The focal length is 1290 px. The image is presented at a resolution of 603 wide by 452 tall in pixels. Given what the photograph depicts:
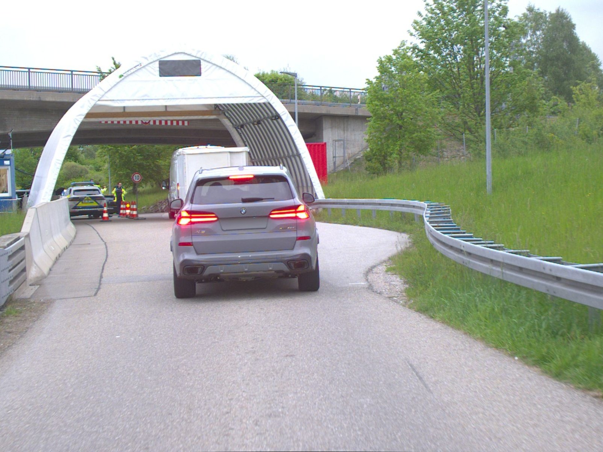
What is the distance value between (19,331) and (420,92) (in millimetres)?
45796

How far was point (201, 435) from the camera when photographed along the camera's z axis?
322 inches

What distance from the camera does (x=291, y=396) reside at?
953 centimetres

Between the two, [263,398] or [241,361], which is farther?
[241,361]

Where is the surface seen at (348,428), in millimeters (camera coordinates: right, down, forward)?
(295, 1282, 8214)

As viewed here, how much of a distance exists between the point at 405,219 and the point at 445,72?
32483mm

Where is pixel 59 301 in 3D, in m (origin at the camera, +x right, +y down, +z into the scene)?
(-3.46, 1.08, 18.45)

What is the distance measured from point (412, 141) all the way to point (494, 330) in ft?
157

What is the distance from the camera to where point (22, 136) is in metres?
72.4

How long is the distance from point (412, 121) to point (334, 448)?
53.2 meters

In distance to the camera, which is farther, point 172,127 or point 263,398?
point 172,127

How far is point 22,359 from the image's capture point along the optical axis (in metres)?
12.5

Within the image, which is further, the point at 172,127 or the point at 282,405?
the point at 172,127

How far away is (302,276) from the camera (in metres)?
16.4

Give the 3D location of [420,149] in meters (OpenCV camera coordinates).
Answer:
(5.46, -3.51, 59.53)

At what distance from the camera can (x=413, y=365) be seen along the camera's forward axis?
35.7ft

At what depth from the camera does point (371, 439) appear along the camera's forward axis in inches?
308

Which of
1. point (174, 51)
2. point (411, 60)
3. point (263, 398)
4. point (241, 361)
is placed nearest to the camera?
point (263, 398)

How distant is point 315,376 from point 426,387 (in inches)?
46.7

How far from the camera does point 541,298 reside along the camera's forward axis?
484 inches

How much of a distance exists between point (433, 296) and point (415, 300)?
1.52 ft

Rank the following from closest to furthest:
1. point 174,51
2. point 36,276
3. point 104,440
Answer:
point 104,440 → point 36,276 → point 174,51

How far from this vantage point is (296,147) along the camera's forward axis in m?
52.9
